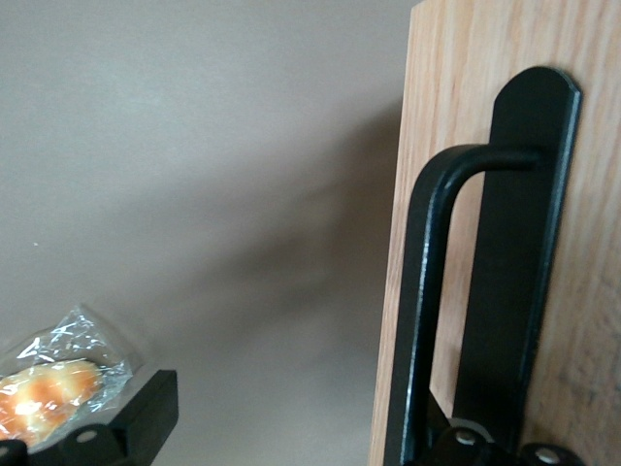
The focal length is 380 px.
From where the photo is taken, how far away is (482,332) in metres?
0.123

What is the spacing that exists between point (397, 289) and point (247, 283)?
212 millimetres

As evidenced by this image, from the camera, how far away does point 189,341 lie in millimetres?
359

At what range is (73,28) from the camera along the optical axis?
0.900ft

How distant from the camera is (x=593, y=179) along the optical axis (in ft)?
0.304

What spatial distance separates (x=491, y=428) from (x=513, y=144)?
0.089 m

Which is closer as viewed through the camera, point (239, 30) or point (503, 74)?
point (503, 74)

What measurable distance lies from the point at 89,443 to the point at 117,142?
26.1cm

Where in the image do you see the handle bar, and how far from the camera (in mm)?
(422,291), 97 mm

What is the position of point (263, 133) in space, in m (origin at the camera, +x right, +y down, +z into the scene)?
(-0.043, -0.091, 0.325)

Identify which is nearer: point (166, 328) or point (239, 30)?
point (239, 30)

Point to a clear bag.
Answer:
[53,383]

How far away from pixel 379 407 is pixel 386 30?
11.89 inches

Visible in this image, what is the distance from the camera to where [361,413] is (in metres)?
0.432

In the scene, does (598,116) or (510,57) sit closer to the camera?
(598,116)

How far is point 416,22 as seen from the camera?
159 mm

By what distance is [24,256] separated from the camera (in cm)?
30.5

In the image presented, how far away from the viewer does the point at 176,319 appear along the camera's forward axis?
0.350 m

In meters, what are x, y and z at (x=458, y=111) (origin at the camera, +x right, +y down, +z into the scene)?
(0.052, -0.046, 0.135)
